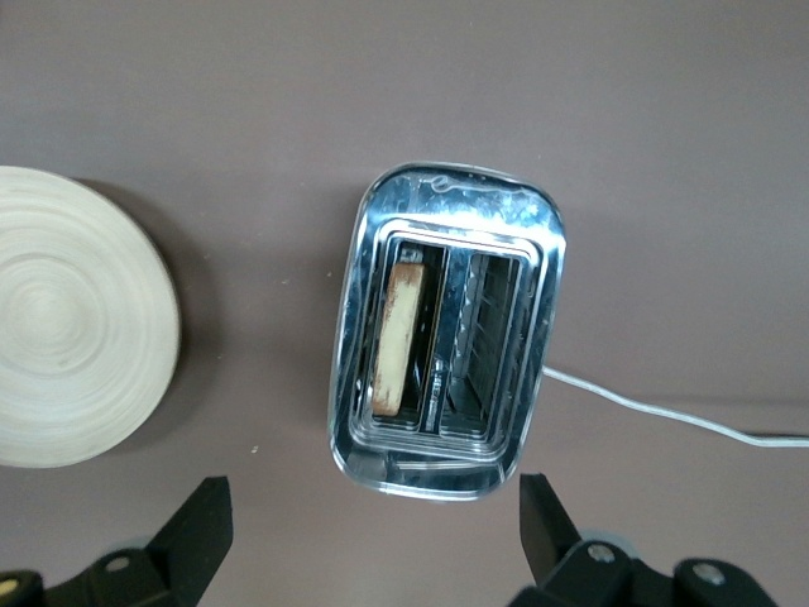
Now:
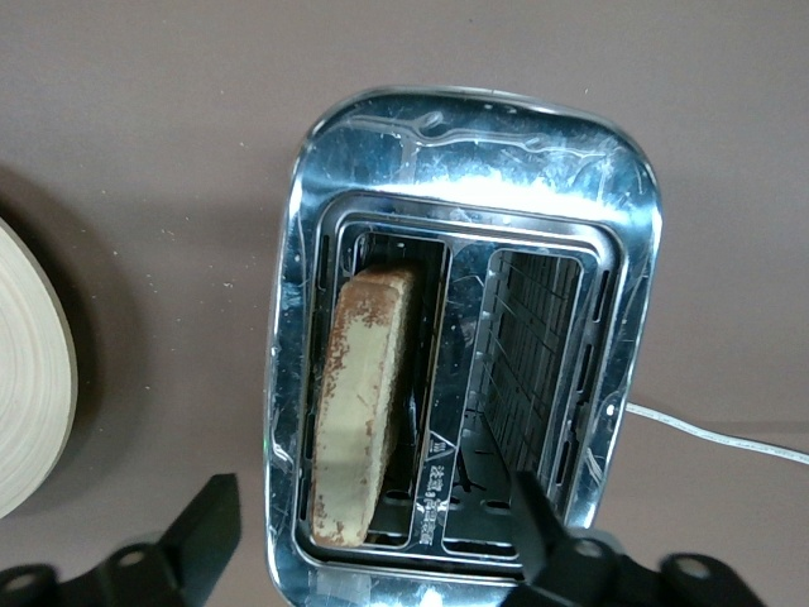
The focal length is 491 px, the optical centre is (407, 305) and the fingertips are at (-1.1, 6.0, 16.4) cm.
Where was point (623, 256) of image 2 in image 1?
[544, 258]
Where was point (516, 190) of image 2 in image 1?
[485, 220]
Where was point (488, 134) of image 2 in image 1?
[470, 189]
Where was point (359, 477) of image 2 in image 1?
[400, 363]
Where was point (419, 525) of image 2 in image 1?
[425, 416]
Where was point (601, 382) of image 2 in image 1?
[532, 331]
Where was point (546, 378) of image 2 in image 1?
[503, 333]
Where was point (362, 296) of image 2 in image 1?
[403, 272]
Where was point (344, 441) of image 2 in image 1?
[394, 343]
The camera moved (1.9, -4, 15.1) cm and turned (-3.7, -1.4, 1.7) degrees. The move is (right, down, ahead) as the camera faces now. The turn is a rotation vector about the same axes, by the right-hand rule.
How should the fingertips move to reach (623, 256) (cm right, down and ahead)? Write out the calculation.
In image 1: (544, 258)
Lens distortion: small
With the camera's turn undone = (544, 258) rotated by (3.7, 1.4, -1.7) degrees = (556, 221)
Disparity in x = 556 − 623 = -67 px
Pixels from centre = 556 − 407 = 149 px
Depth = (focal length × move right − pixels from centre × move ahead) ÷ disparity = (491 × 1.9 − 149 × 15.1) ÷ (-67) = (932.9 − 2249.9) ÷ (-67) = -1317 ÷ (-67) = 19.7 cm
Right of the camera = (x − centre x) × depth ÷ focal length = (623 − 407) × 19.7 ÷ 491 = 8.7 cm
Down from the camera = (y − centre y) × depth ÷ focal length = (256 − 305) × 19.7 ÷ 491 = -2.0 cm
From the fingertips = (right, down, depth) − fingertips = (8.7, -2.0, 19.7) − (-1.1, 6.0, 16.4) = (9.8, -8.0, 3.3) cm
If I closed now, would that point be between the fingertips? no
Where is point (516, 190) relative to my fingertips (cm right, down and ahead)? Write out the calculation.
In image 1: (485, 220)
Lens distortion: small
With the camera's turn undone = (485, 220) rotated by (3.7, 1.4, -1.7) degrees = (495, 184)
Disparity in x = 495 − 516 = -21 px
Pixels from centre = 495 − 407 = 88 px
Depth = (focal length × move right − pixels from centre × move ahead) ÷ disparity = (491 × 1.9 − 88 × 15.1) ÷ (-21) = (932.9 − 1328.8) ÷ (-21) = -395.9 ÷ (-21) = 18.9 cm
Right of the camera = (x − centre x) × depth ÷ focal length = (516 − 407) × 18.9 ÷ 491 = 4.2 cm
Down from the camera = (y − centre y) × depth ÷ focal length = (190 − 305) × 18.9 ÷ 491 = -4.4 cm
From the fingertips = (right, down, depth) − fingertips = (4.2, -4.4, 18.9) − (-1.1, 6.0, 16.4) = (5.3, -10.4, 2.5) cm
If I closed now, would that point be between the fingertips? no
